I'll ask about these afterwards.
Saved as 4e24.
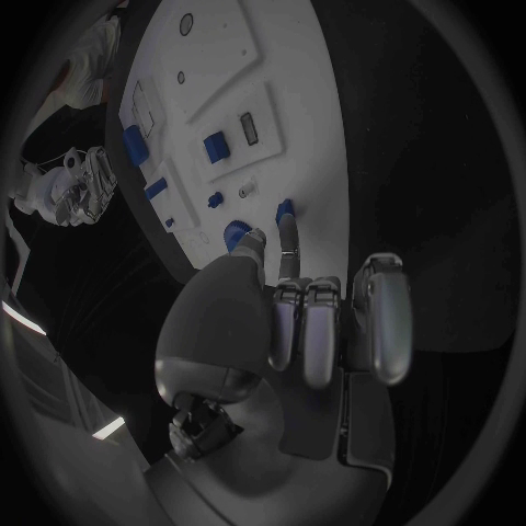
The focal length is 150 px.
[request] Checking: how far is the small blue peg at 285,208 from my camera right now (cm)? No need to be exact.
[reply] approx. 14 centimeters
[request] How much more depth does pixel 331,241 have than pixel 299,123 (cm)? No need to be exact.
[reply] approx. 5 centimeters
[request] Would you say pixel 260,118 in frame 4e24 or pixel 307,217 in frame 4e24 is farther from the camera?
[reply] pixel 307,217 in frame 4e24
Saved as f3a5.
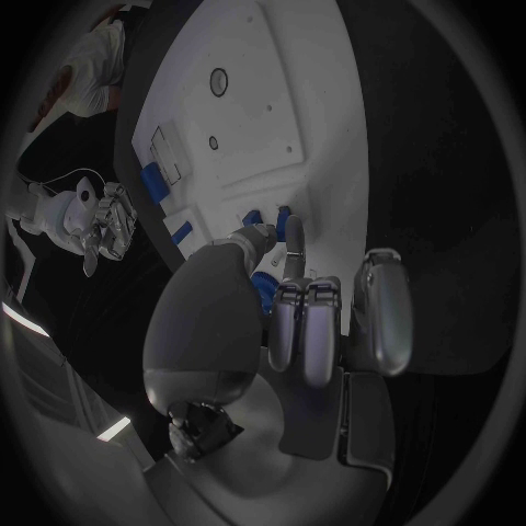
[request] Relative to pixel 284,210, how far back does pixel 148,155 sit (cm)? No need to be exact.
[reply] approx. 7 centimeters
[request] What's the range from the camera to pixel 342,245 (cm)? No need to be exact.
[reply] approx. 14 centimeters
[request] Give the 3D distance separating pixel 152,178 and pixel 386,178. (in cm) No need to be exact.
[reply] approx. 32 centimeters
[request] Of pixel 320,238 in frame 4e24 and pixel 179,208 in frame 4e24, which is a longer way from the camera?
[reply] pixel 179,208 in frame 4e24
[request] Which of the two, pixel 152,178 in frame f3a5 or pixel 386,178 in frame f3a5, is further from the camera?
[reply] pixel 152,178 in frame f3a5
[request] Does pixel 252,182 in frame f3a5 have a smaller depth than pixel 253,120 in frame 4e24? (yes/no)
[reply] no
